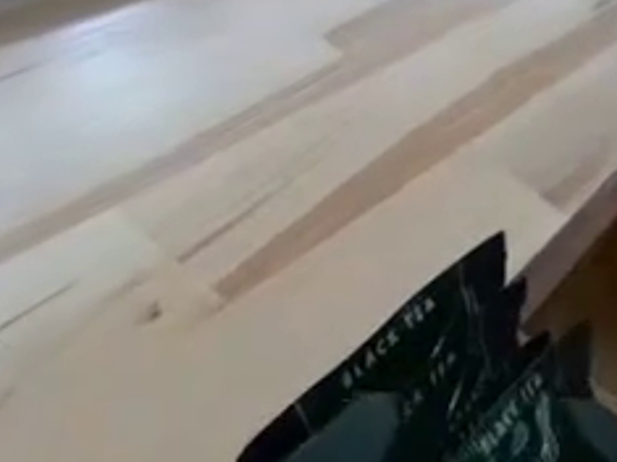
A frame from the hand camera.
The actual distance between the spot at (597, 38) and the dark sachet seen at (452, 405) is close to 11 inches.
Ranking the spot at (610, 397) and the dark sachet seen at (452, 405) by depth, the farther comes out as the spot at (610, 397).
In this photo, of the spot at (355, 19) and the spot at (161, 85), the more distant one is the spot at (355, 19).
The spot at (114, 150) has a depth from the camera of 10 inches.
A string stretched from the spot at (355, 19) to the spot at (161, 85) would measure 4 inches.
